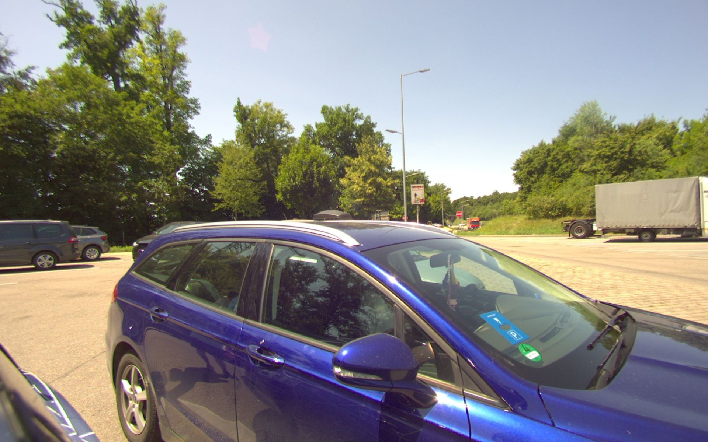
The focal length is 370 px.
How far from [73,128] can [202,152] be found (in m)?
15.9

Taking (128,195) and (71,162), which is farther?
(128,195)

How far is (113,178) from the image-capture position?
29.2 m

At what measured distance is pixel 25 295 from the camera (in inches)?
320

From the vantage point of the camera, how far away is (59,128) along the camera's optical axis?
26.7 meters

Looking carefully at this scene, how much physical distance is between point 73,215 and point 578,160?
52.6 metres

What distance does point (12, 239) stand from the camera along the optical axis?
12197mm

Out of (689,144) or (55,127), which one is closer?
(55,127)

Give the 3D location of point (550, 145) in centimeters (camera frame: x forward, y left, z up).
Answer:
(4947, -2717, 972)

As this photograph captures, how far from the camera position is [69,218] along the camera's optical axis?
2525 centimetres

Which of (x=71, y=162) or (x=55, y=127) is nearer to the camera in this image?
(x=71, y=162)

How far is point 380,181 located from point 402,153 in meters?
4.95

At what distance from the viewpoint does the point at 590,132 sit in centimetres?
4268

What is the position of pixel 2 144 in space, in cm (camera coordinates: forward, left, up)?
(2092, 1967, 418)

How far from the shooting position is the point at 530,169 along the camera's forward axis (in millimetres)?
46424

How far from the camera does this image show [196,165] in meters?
38.2

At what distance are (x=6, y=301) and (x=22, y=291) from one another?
52.8 inches

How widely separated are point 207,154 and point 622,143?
41611 millimetres

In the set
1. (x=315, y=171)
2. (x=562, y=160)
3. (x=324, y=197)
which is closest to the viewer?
(x=315, y=171)

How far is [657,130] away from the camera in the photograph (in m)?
38.8

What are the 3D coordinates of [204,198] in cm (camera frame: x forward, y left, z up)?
(3809, 1490, 214)

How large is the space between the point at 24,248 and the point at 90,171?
16.2m

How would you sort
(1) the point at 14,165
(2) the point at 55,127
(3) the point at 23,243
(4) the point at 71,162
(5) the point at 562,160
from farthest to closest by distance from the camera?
(5) the point at 562,160
(2) the point at 55,127
(4) the point at 71,162
(1) the point at 14,165
(3) the point at 23,243
